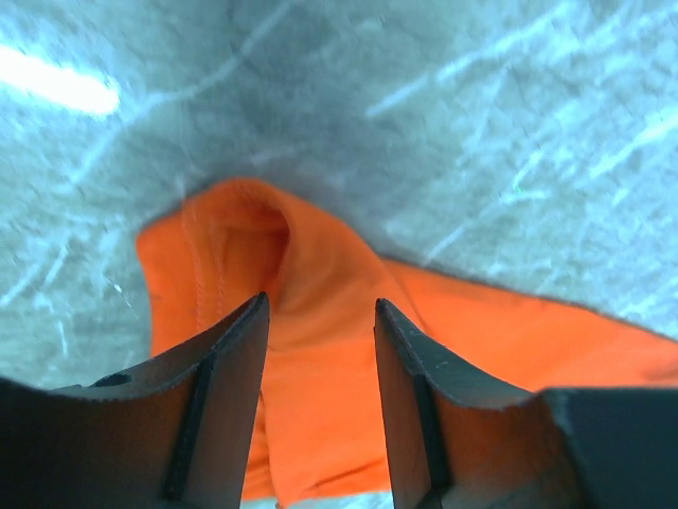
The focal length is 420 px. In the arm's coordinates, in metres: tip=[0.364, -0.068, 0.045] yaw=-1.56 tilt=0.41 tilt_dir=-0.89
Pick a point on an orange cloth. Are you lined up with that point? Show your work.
Orange cloth: pixel (241, 239)
Spot straight below the gripper: (297, 252)
Error right in the picture ~ -0.023 m
Error up in the picture ~ 0.015 m
Picture right, in the arm's axes = (cos(yaw), sin(yaw)) = (cos(-1.56), sin(-1.56)) = (0.011, -1.000)
Picture up, in the arm's axes = (-sin(yaw), cos(yaw)) = (1.000, 0.011)
Move = error right * picture right + error up * picture up = -0.023 * (0.011, -1.000) + 0.015 * (1.000, 0.011) = (0.015, 0.023) m
Target = tip + move = (0.364, -0.068) + (0.015, 0.023) = (0.379, -0.045) m
Distance to move = sqrt(0.015**2 + 0.023**2) = 0.027 m
Lined up (within 0.02 m)? 0.027 >= 0.02, so no
